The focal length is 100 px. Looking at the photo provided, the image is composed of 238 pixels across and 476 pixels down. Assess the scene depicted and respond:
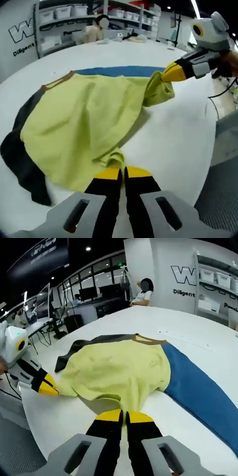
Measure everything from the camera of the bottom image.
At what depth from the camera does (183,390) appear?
193mm

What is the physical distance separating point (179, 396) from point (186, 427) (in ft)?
0.23

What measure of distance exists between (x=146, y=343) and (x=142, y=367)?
128 mm

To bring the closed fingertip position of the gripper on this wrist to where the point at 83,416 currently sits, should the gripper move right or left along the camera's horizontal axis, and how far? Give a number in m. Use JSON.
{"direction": "left", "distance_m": 0.090}

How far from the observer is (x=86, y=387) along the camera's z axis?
21.9 cm

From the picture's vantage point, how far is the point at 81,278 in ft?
11.79

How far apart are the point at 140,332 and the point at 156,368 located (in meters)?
0.24

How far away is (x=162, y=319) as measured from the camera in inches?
23.22

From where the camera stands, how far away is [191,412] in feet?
0.50

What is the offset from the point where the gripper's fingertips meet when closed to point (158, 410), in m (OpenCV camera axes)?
(0.061, 0.042, 0.050)

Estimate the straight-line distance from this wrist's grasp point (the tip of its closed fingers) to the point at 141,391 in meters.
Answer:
0.05

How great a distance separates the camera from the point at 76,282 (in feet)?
12.78

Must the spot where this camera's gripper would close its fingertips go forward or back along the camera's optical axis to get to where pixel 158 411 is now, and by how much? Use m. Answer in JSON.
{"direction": "forward", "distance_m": 0.049}

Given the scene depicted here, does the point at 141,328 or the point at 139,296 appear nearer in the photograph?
the point at 141,328

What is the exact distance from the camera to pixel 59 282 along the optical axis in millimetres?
4110

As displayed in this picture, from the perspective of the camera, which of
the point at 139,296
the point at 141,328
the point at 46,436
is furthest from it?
the point at 139,296

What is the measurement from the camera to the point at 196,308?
1.32 meters

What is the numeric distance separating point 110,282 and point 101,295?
61.1cm

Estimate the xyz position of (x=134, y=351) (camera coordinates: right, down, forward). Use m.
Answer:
(0.048, -0.017, 0.331)

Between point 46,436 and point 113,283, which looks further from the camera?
point 113,283

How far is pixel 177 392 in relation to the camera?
7.58 inches

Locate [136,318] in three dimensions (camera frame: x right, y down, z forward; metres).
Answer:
(0.109, -0.254, 0.643)

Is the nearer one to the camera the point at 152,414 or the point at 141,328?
the point at 152,414

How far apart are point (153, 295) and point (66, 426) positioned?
2.66 metres

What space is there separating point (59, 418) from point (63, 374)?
0.434 ft

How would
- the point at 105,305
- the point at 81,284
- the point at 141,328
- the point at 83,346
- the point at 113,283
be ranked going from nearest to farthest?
the point at 83,346
the point at 141,328
the point at 105,305
the point at 113,283
the point at 81,284

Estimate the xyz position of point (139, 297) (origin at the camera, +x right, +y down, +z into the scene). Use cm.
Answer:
(38.3, -115.4, 175.5)
